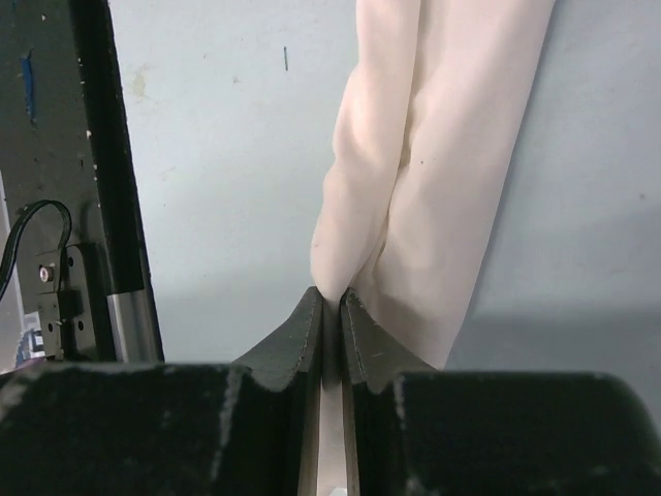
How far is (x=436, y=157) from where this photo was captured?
0.125 metres

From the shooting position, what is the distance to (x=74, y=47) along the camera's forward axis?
245mm

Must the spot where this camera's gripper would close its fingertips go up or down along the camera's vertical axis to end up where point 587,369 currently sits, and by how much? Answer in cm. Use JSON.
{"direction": "down", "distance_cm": 1.9}

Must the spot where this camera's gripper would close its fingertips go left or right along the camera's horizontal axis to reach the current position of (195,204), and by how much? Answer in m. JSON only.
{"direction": "left", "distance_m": 0.069}

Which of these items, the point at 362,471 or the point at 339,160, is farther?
the point at 339,160

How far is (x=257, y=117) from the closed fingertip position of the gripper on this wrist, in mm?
88

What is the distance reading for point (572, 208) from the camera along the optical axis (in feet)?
0.390

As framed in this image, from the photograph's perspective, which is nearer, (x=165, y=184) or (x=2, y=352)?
(x=165, y=184)

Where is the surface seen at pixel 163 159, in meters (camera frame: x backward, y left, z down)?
(-0.214, 0.091, -0.049)

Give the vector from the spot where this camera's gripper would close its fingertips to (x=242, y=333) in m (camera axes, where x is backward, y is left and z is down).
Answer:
(-0.044, 0.043, 0.023)

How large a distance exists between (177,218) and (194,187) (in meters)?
0.021

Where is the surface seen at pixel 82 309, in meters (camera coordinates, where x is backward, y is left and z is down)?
(-0.257, 0.163, 0.038)

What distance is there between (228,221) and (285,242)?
0.035 meters

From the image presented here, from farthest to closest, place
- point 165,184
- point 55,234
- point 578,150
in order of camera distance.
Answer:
point 55,234, point 165,184, point 578,150

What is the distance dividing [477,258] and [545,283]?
22 millimetres

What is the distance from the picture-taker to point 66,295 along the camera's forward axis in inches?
10.44

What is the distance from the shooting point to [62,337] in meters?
0.268

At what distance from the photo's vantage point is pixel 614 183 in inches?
4.45

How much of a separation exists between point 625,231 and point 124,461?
0.130m

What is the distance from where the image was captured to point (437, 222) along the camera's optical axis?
0.128m

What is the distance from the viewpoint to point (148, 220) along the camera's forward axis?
225 millimetres

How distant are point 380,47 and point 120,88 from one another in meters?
0.178

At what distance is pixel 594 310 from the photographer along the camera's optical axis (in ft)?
0.387

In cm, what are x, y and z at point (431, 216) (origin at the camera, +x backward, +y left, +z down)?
(-12.8, -3.0, -1.1)

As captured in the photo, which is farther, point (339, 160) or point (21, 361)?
point (21, 361)

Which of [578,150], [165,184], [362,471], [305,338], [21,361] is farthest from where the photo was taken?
[21,361]

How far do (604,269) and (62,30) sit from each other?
31.6 centimetres
